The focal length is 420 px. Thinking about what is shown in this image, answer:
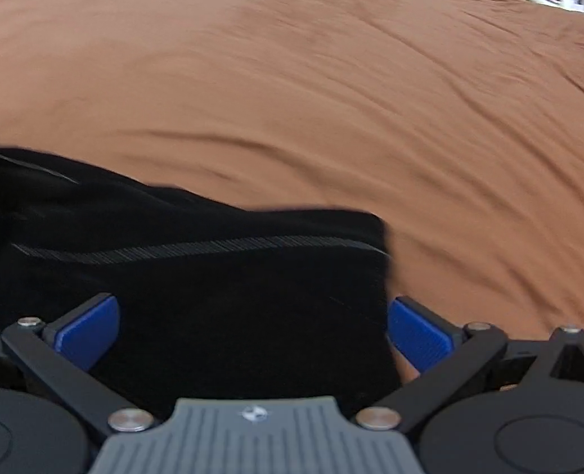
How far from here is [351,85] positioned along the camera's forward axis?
496 millimetres

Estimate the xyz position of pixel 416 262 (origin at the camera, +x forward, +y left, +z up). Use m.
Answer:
(0.307, -0.094, -0.021)

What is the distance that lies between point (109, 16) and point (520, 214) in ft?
2.30

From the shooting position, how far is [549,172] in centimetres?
41.6

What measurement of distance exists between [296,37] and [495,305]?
488 millimetres

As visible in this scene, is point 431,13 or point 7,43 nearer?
point 7,43

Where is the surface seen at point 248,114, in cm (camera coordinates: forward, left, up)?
(42.5, 4.5, 12.8)

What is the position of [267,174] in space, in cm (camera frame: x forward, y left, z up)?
(35.7, 2.1, 5.4)

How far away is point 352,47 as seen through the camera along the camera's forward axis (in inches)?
23.02

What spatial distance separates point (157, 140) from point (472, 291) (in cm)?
31.3

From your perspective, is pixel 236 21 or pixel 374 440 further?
pixel 236 21

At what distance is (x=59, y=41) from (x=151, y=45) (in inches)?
6.77

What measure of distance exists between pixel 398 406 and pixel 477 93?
571 millimetres

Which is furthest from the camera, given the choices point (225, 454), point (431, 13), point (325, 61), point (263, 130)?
point (431, 13)

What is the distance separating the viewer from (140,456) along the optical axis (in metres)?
0.05

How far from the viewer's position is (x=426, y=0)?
2.706 ft

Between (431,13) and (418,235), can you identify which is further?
(431,13)

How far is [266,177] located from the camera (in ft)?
1.17

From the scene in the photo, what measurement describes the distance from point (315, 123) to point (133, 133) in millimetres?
188

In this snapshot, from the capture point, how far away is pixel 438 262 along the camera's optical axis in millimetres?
311

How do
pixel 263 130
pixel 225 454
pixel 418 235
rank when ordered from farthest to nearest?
pixel 263 130, pixel 418 235, pixel 225 454

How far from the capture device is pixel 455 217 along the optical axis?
13.65 inches

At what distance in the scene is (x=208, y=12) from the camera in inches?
25.16
